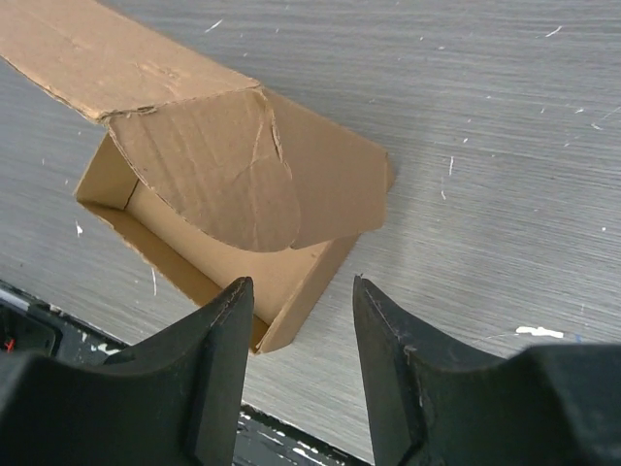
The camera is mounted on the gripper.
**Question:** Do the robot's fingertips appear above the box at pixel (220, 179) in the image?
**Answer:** No.

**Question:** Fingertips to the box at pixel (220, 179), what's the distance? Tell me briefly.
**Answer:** Measured from the fingertips, the box is 5.0 centimeters away.

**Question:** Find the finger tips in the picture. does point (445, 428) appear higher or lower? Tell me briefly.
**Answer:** Point (445, 428) is lower in the picture.

